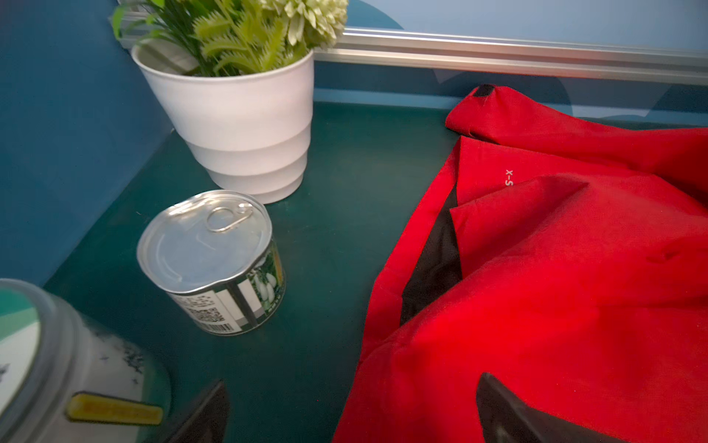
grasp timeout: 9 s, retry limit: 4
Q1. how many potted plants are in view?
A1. There is one potted plant.

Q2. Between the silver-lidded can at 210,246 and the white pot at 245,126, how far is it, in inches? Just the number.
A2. 3.3

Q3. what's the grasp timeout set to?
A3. 9 s

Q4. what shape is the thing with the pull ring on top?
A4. It's a short cylinder.

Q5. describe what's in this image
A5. A dark green surface holds a red cloth item, a small pull-tab can, a plant in a white pot and a partly visible container with a yellow mark, with blue panels behind.

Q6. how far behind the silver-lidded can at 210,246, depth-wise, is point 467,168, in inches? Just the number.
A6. 5.6

